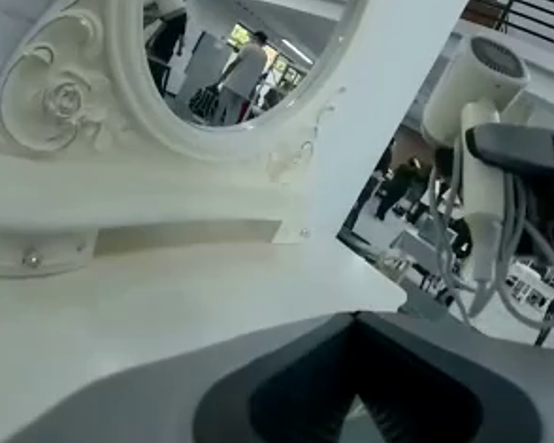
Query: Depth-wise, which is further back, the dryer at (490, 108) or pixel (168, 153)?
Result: pixel (168, 153)
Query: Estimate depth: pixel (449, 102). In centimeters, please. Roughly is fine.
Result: 20 cm
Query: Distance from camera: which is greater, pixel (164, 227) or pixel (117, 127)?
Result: pixel (164, 227)
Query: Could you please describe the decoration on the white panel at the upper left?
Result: It has a raised, carved-looking design of a flower surrounded by curling scrolls.
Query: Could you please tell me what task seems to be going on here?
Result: Possibly handling a hair dryer
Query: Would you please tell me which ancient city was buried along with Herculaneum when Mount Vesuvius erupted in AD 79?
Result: Pompeii was buried in that eruption.
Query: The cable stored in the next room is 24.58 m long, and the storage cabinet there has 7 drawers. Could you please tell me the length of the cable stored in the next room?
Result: The cable stored in the next room is 24.58 m long.
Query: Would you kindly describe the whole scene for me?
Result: A gripper's dark jaws are at the bottom of a tilted view of a white, ornate piece of furniture with an oval mirror. A pale hair dryer with a looped cord is on the right. People and tables can be seen in a large room behind, and a person shows in the mirror.
